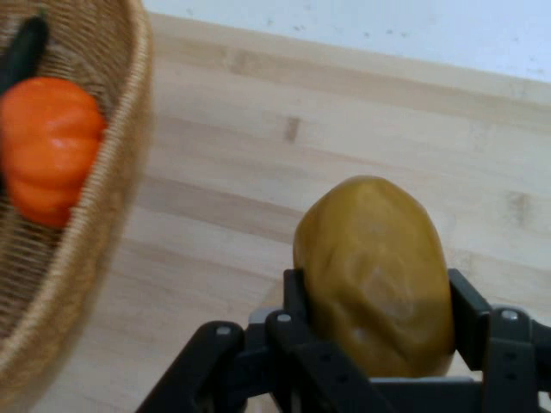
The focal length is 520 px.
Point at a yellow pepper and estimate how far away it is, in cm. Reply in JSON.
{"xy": [368, 253], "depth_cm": 15.8}
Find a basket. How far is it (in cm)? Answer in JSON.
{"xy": [100, 38], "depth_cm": 38.3}
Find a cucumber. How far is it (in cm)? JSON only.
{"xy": [21, 58], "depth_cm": 36.5}
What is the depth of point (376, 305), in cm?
15.0
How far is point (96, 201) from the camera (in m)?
0.263
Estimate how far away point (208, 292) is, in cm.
31.5
